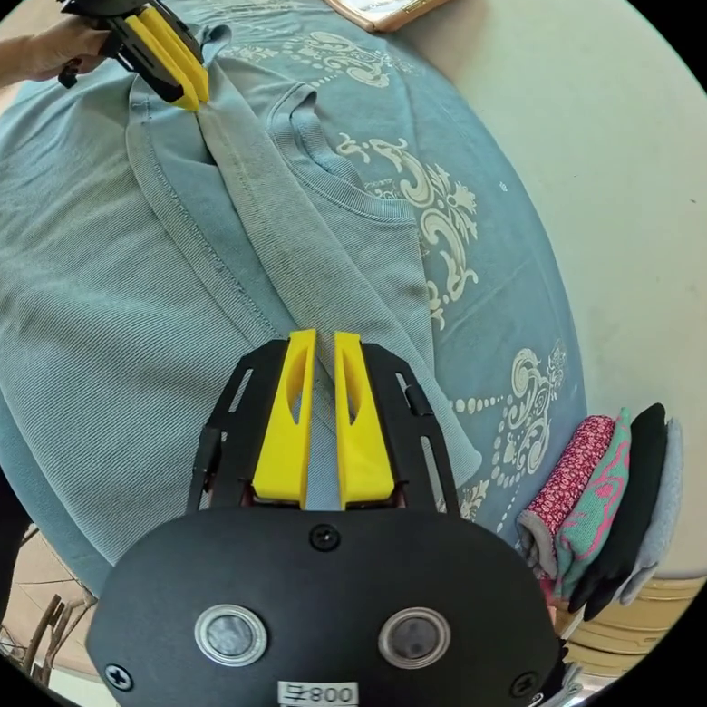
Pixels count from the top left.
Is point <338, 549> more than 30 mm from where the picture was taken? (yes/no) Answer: Yes.
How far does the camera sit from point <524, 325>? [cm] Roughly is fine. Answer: 43 cm or so.
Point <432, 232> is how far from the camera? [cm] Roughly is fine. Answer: It's 34 cm away.
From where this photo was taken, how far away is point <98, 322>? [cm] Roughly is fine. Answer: About 12 cm.
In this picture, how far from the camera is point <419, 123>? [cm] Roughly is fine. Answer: That's 36 cm.
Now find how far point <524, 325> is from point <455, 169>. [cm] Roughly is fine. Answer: It comes to 32 cm.
